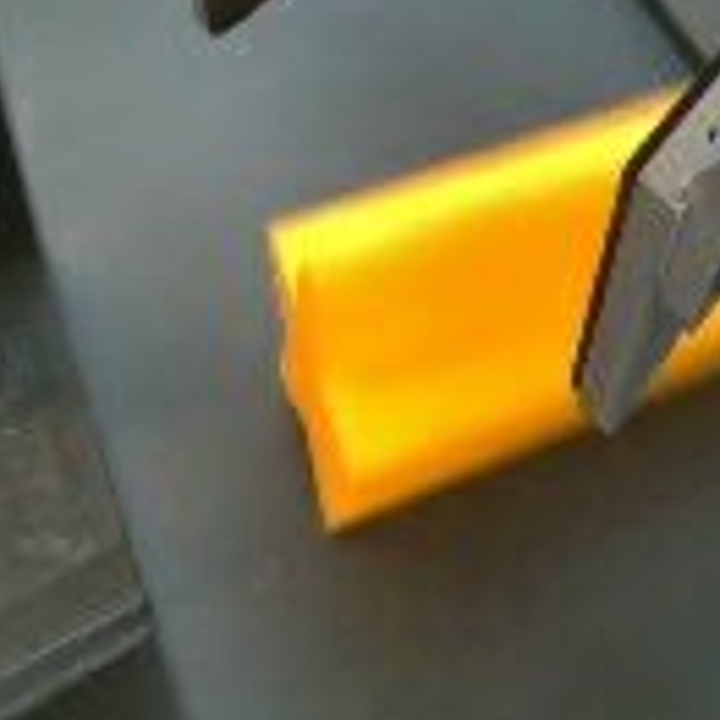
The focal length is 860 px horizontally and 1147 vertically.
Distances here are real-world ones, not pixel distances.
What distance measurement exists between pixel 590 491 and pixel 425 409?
56 millimetres

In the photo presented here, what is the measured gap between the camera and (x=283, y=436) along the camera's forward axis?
0.211m

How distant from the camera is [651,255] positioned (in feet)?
0.378

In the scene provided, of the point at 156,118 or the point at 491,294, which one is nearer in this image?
the point at 491,294

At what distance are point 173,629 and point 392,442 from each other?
0.059 m

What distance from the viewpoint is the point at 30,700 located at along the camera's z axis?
14.6 centimetres

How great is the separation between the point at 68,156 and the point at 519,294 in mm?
139

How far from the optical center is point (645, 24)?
0.952 feet

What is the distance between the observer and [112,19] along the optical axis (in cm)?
27.6

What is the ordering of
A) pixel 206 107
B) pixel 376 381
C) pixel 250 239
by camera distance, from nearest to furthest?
pixel 376 381, pixel 250 239, pixel 206 107

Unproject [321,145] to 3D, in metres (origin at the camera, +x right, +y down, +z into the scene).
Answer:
(-0.011, -0.048, 0.256)

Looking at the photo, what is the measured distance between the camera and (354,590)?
19.5 centimetres

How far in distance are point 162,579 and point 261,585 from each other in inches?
0.87

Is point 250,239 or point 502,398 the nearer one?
point 502,398

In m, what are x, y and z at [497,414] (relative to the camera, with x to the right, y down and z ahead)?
(0.029, 0.008, 0.179)

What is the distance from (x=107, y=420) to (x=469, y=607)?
9.3 cm

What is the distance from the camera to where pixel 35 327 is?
0.212 m

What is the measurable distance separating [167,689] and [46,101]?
0.473ft

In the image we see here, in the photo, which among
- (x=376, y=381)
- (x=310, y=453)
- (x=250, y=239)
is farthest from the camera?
(x=250, y=239)

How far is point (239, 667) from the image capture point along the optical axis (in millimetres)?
186

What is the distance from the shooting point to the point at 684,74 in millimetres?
279

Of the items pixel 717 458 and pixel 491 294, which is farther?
pixel 717 458

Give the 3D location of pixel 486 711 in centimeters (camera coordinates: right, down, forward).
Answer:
(2.7, 5.6, 18.5)
